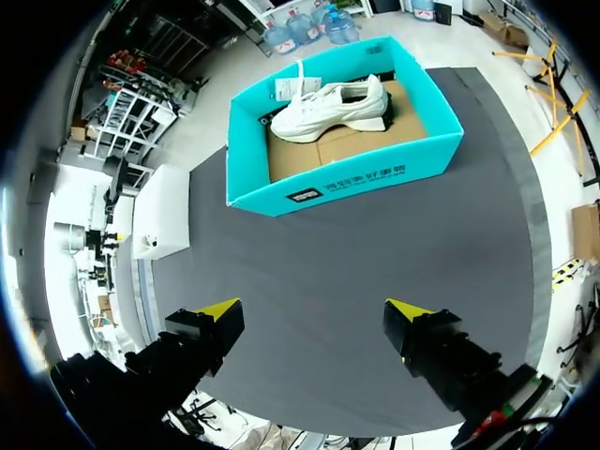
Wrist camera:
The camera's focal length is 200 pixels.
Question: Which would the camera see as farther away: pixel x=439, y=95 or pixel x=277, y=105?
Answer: Pixel x=277, y=105.

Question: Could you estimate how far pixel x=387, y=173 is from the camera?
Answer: Approximately 307 mm.

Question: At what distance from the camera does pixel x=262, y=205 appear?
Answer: Approximately 377 mm.

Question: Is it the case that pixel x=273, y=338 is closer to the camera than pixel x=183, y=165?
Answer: Yes.

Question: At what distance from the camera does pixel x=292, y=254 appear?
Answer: Approximately 449 mm.

